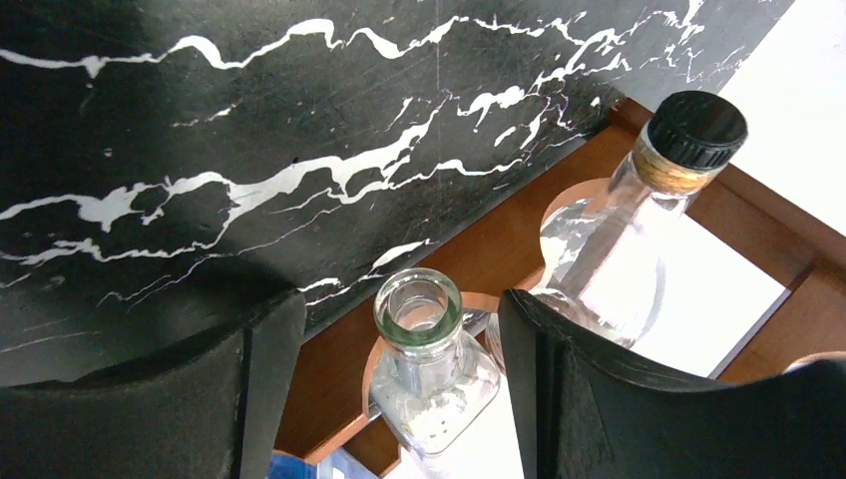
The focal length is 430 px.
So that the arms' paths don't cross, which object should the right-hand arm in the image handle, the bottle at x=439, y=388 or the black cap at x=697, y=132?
the black cap
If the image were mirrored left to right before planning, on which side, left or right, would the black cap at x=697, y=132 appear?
left
